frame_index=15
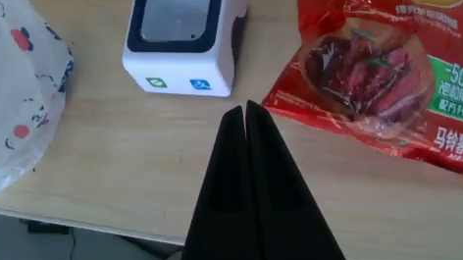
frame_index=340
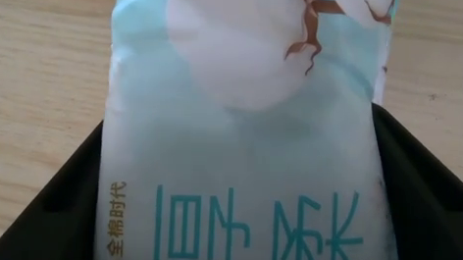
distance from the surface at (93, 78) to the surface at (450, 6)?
roughly 19.0 centimetres
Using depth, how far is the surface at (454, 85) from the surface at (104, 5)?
roughly 18.5 centimetres
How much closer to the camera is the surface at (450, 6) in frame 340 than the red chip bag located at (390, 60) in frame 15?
4.3 centimetres
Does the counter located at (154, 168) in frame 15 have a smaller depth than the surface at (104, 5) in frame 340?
no
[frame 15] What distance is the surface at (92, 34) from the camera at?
roughly 37.2 centimetres
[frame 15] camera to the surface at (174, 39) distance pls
roughly 26.9 centimetres
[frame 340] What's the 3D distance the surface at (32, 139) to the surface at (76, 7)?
roughly 7.2 centimetres
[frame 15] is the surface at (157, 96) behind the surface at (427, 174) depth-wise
yes
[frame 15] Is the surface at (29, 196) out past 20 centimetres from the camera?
yes
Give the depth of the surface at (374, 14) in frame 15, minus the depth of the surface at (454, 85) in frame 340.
5.3 centimetres
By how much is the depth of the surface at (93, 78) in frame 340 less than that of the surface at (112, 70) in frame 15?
18.6 centimetres
